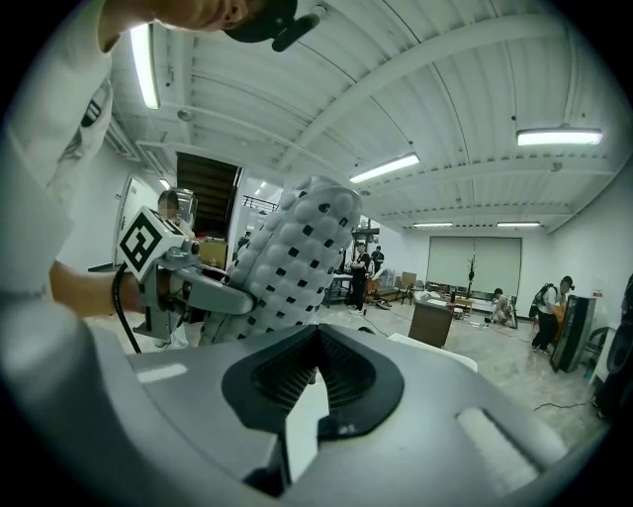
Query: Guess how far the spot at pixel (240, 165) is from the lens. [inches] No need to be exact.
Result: About 93 in.
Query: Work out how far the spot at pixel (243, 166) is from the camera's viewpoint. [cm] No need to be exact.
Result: 241 cm from the camera.
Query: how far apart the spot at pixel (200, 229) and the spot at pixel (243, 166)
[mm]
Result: ~2086 mm
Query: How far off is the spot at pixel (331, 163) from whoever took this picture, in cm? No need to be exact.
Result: The spot at pixel (331, 163) sits about 226 cm away.
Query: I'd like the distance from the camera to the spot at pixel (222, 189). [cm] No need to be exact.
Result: About 290 cm from the camera.
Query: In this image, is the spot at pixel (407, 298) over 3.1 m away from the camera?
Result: Yes.
